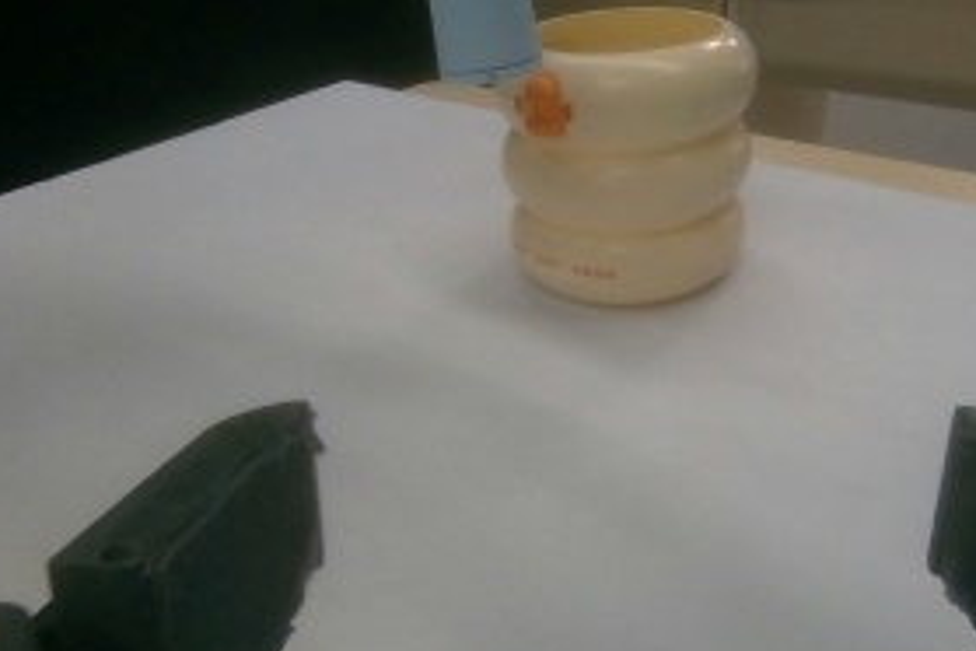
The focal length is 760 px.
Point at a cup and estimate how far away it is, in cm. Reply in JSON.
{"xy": [624, 141], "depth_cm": 27.1}
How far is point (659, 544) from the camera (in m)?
0.217
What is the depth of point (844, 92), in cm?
160.3
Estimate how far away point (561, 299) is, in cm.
32.8
